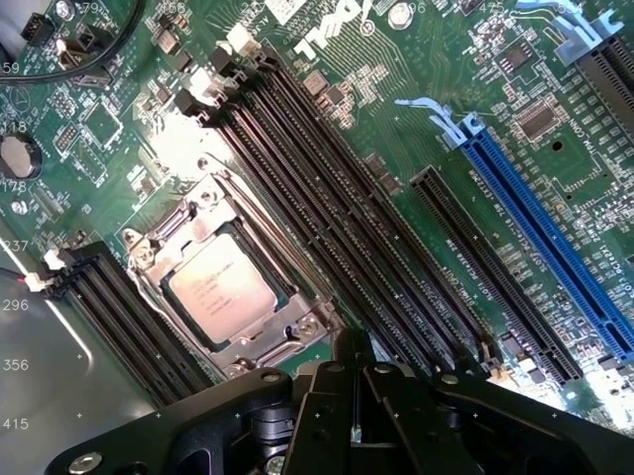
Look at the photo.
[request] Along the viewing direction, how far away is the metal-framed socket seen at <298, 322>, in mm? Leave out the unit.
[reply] 164
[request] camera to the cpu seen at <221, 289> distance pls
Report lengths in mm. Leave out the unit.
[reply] 169
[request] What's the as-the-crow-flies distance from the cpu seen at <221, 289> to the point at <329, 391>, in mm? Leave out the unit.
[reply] 84
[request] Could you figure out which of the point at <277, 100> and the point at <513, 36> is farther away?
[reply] point at <277, 100>
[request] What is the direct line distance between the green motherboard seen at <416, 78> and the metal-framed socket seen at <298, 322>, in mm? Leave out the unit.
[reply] 104
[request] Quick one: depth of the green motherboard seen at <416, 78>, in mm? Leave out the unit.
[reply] 133
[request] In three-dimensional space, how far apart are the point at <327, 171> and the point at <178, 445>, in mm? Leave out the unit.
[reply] 101
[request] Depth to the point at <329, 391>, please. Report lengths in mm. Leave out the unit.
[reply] 99
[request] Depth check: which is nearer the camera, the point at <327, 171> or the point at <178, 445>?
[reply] point at <178, 445>
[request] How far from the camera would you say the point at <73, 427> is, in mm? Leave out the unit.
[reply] 182
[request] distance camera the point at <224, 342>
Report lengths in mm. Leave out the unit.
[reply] 177
